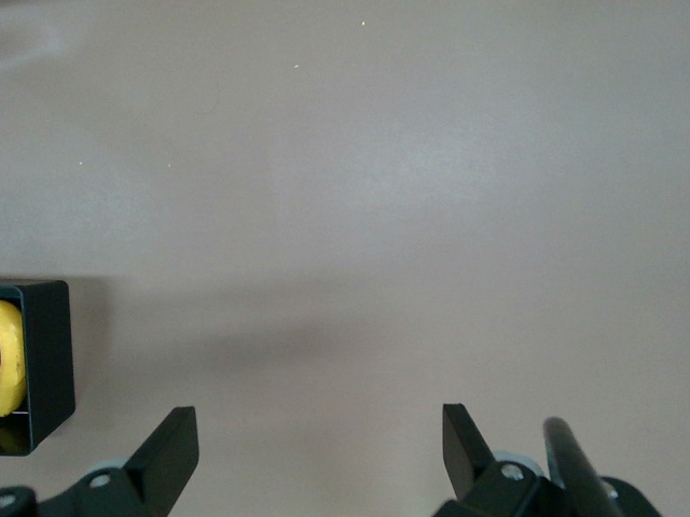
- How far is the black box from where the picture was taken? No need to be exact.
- Roughly 61 cm from the viewpoint.
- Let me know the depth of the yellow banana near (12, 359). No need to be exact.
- 57 cm, roughly.
